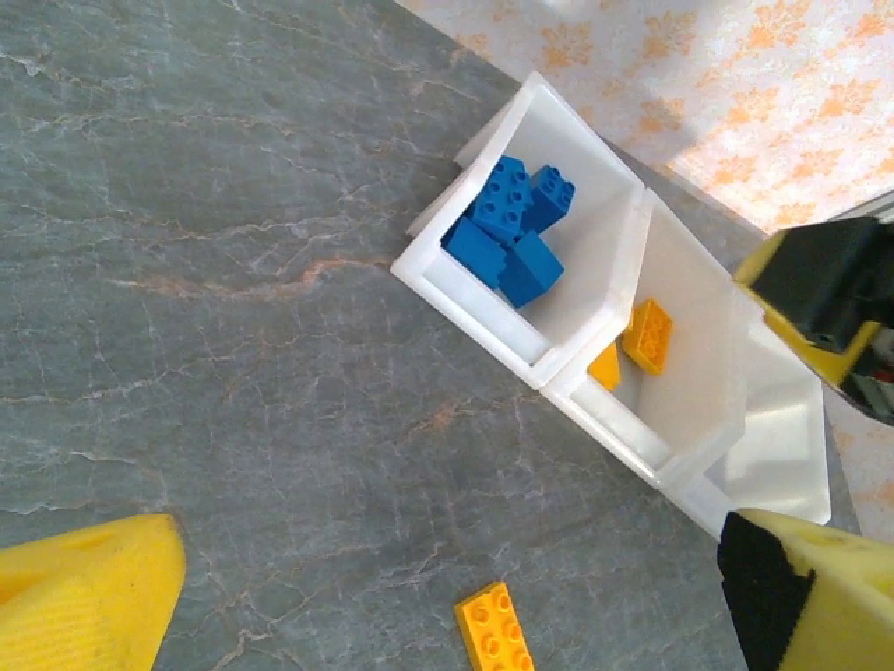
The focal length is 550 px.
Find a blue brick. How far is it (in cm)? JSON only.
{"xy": [532, 271], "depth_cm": 37.2}
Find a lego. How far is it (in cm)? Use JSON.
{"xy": [485, 615], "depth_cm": 28.6}
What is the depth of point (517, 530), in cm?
33.2
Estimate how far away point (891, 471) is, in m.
0.625
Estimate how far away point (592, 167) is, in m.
0.407
